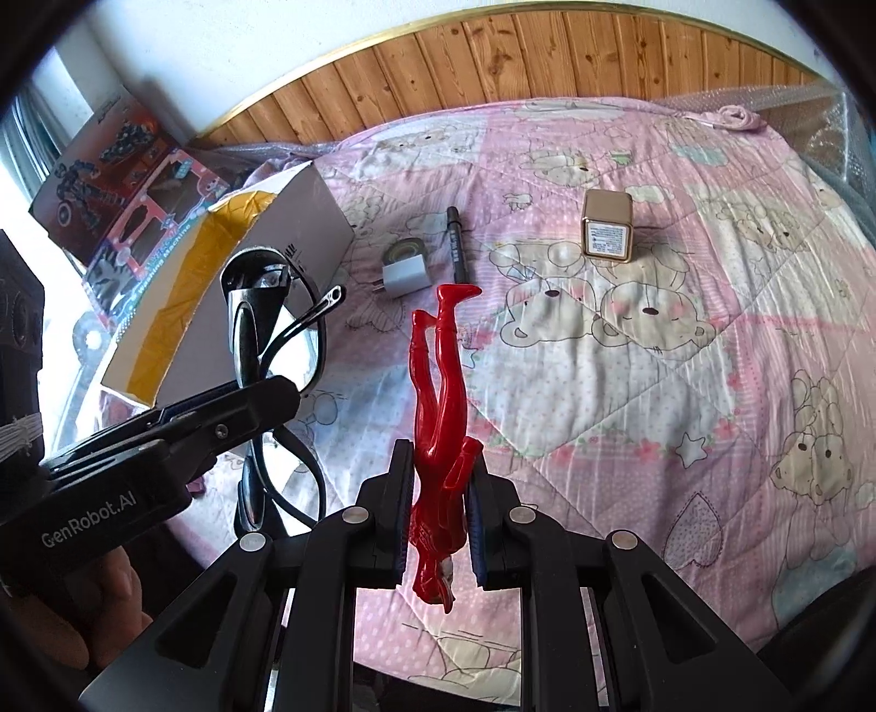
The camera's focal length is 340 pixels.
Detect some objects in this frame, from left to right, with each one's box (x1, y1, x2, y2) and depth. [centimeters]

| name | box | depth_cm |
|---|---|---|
| white cardboard box | [155, 163, 353, 406] | 31.6 |
| white power adapter | [373, 254, 431, 298] | 31.0 |
| green tape roll | [382, 238, 427, 265] | 35.2 |
| black marker pen | [447, 206, 470, 284] | 33.9 |
| gold box | [581, 189, 633, 262] | 23.8 |

